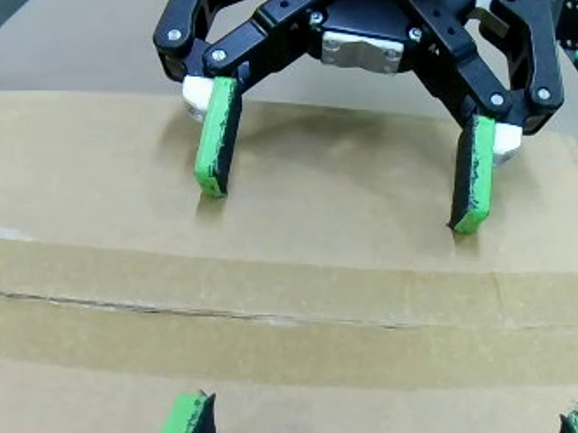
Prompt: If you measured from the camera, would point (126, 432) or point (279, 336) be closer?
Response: point (126, 432)

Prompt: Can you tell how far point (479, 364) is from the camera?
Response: 16.1 cm

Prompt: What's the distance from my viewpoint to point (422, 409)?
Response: 14.9 cm

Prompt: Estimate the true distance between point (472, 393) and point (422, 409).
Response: 1.5 cm

